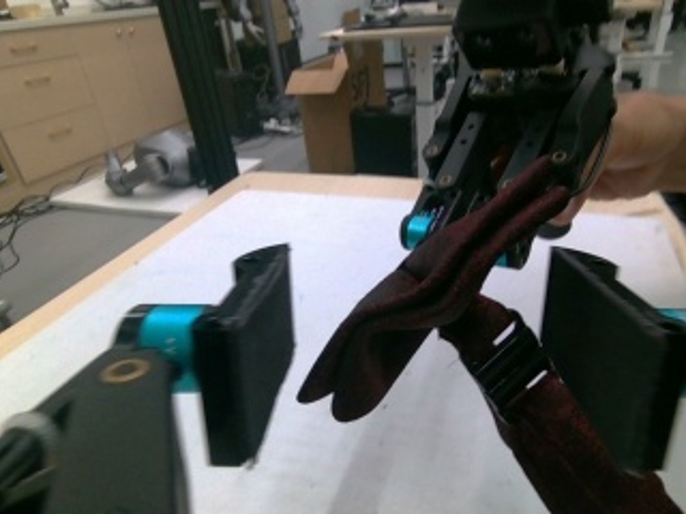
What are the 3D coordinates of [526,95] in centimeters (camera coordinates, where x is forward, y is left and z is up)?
(19.4, -7.9, 7.0)

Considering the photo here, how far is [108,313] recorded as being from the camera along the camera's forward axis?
41.7cm

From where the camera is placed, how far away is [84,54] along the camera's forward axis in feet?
8.906

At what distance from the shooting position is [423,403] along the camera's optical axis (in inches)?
11.39

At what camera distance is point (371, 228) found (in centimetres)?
50.3

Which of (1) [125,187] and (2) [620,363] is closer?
(2) [620,363]

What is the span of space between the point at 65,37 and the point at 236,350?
10.407 feet

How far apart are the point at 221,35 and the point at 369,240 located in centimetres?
351.1

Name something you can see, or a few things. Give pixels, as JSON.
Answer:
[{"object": "black buckle", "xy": [502, 356]}]

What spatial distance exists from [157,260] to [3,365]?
159 mm

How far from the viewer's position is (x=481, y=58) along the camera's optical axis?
0.197 metres

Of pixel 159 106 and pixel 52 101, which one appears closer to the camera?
pixel 52 101

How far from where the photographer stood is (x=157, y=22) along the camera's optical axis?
313.0 centimetres

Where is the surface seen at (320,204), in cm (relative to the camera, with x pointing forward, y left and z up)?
(56.9, 2.6, 6.4)

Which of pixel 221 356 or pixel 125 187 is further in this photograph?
pixel 125 187

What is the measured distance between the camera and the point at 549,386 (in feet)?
0.405

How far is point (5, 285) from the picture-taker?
5.972ft

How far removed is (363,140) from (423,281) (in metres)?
2.110
